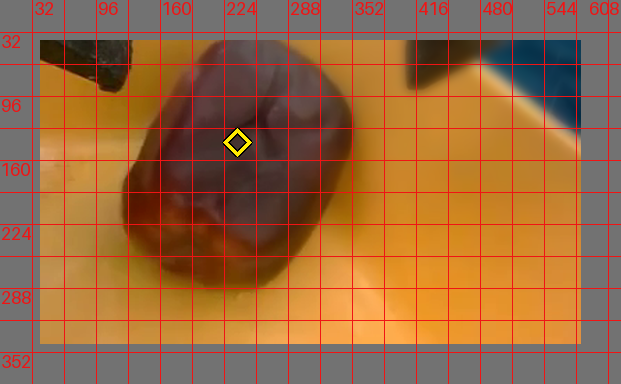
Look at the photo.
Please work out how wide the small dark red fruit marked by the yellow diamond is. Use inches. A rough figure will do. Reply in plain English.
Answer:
A gripper closing on the small dark red fruit marked by the yellow diamond needs an opening of about 2 inches.
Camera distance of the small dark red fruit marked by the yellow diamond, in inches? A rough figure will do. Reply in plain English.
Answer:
The camera is separated from the small dark red fruit marked by the yellow diamond by 5 inches.
